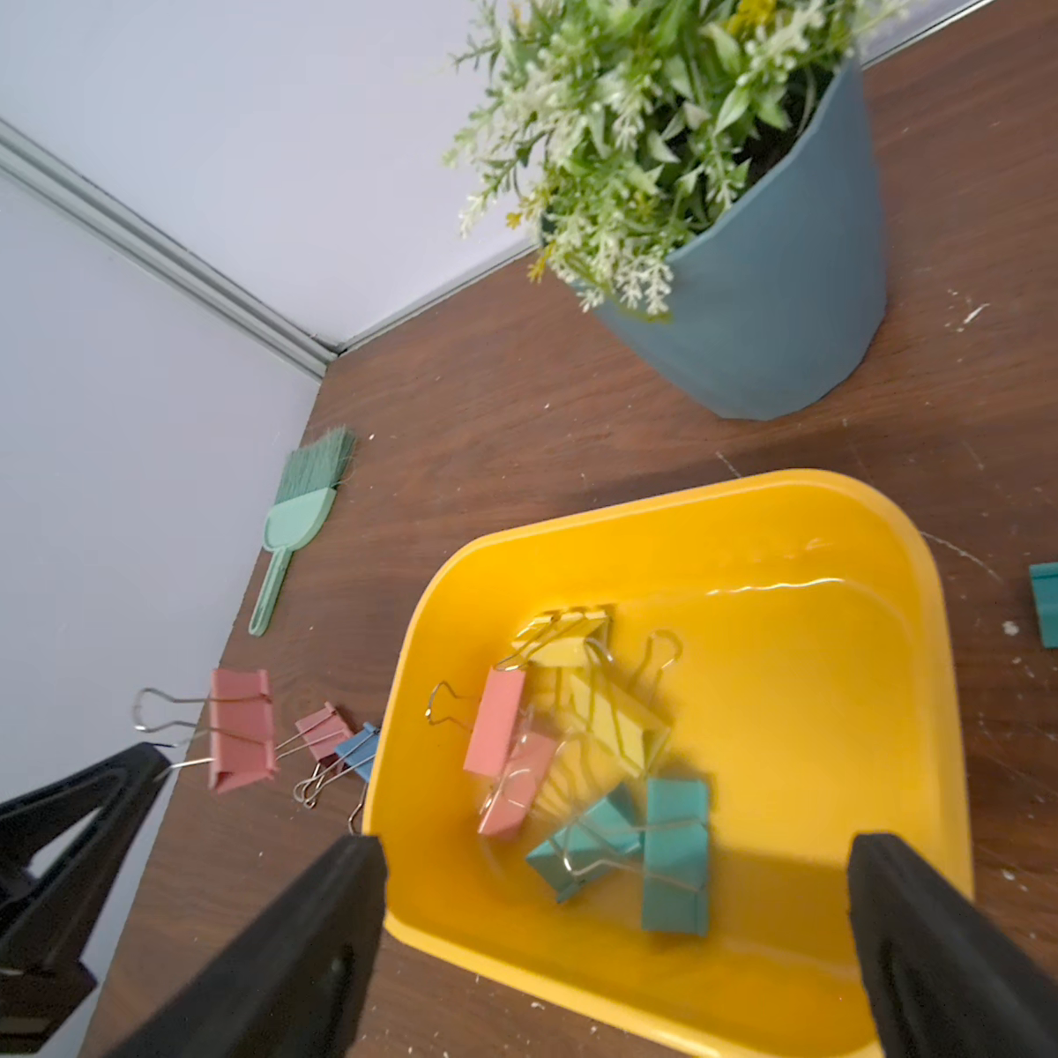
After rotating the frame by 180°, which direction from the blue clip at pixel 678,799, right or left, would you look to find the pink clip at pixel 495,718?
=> right
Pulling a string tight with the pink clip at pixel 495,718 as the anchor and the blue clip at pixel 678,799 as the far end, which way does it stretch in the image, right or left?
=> right
